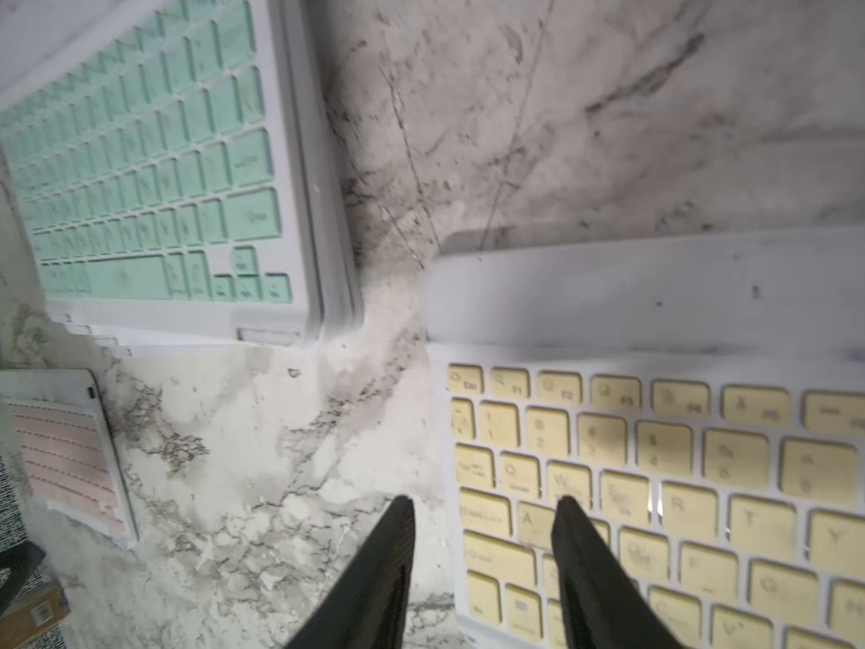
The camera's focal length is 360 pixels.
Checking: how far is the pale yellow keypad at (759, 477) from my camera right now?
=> 99 millimeters
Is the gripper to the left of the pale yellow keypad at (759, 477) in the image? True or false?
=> true
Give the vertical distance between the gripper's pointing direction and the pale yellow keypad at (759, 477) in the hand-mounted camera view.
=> up 7 millimeters
